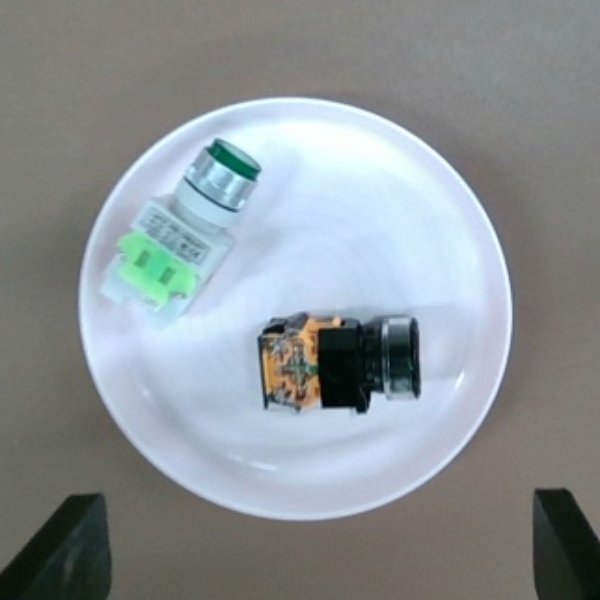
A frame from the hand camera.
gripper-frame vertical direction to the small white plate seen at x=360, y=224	Up.
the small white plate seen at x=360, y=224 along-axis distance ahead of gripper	160 mm.
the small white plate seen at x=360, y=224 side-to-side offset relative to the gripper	Right by 9 mm.
